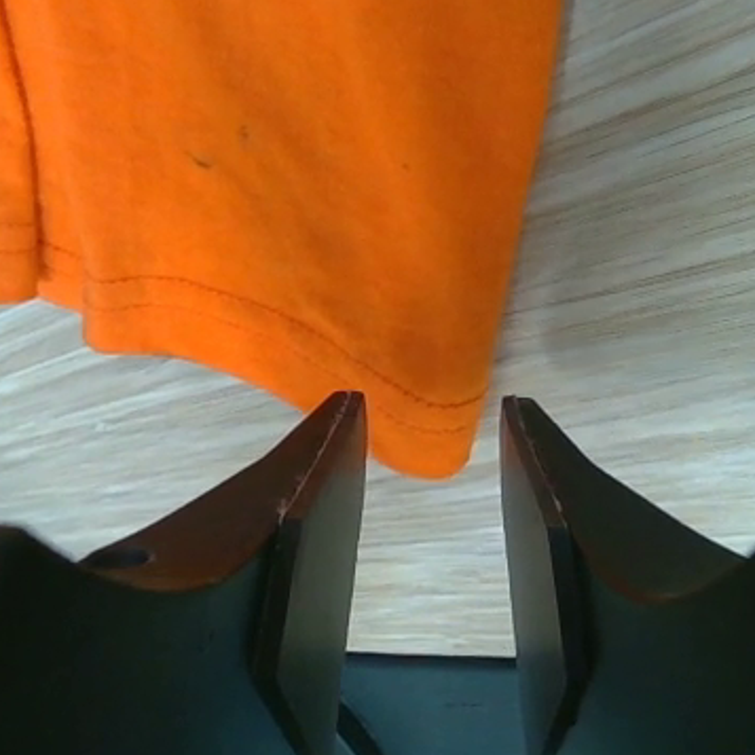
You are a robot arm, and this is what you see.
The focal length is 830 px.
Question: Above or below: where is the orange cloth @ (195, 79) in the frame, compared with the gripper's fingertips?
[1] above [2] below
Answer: [1]

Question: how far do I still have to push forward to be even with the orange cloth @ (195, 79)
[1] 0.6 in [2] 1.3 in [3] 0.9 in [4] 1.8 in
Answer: [4]

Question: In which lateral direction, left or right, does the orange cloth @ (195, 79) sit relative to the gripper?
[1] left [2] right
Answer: [1]

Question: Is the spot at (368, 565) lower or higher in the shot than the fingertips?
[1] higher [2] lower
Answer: [2]

